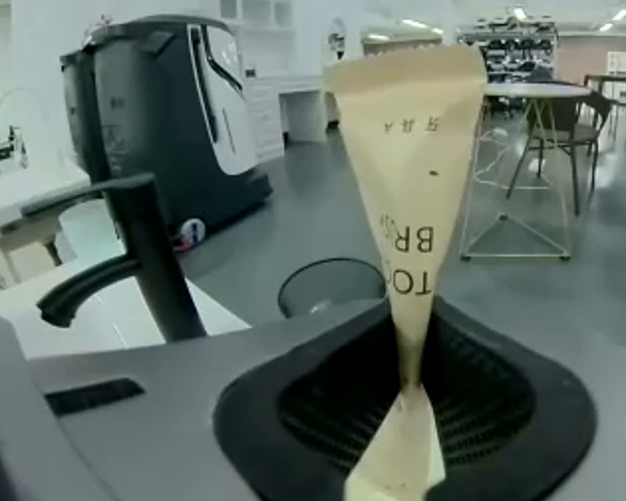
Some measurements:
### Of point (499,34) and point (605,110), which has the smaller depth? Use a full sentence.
In the comparison between point (499,34) and point (605,110), the closer to the camera is point (605,110).

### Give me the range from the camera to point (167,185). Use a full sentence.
The distance from the camera to point (167,185) comes out to 1.39 metres.

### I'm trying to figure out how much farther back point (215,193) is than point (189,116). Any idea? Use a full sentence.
Along the viewing axis, point (215,193) lies beyond point (189,116) by 0.22 metres.

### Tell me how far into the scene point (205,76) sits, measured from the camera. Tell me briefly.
Point (205,76) appears at a camera distance of 1.33 metres.

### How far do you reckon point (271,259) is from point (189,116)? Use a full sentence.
The vector from point (271,259) to point (189,116) has a length of 0.75 metres.

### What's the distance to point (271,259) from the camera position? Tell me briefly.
Point (271,259) sits 1.36 metres from the camera.

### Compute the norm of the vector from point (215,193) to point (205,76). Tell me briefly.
Between point (215,193) and point (205,76), the distance is 0.57 metres.

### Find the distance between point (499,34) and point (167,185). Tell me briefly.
From point (499,34) to point (167,185) it is 5.66 metres.

